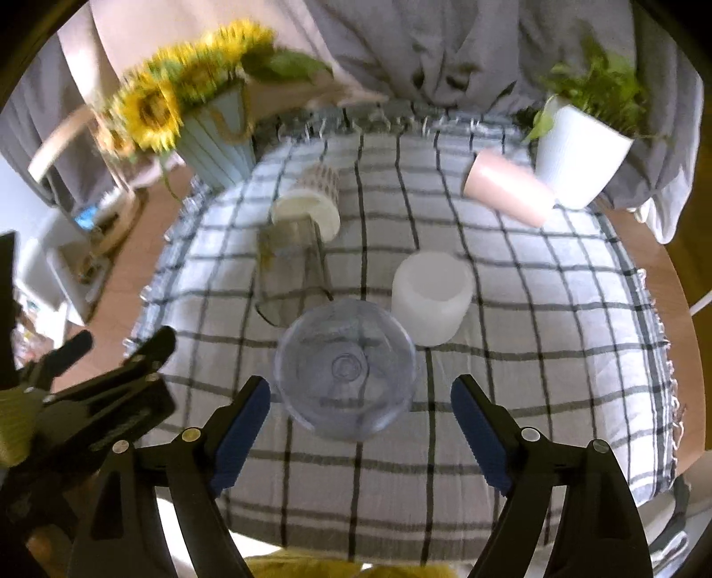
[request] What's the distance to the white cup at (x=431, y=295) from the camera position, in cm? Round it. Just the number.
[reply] 19
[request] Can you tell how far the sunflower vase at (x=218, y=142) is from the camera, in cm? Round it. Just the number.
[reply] 30
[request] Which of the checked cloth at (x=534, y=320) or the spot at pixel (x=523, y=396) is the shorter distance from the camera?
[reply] spot at pixel (x=523, y=396)
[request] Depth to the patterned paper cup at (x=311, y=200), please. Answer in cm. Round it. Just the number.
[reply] 25
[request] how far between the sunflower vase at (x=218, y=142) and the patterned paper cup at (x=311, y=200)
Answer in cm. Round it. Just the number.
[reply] 20
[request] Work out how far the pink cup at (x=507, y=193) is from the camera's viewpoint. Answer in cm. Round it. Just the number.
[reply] 26
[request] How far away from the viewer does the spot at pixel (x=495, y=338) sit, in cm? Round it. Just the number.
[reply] 23
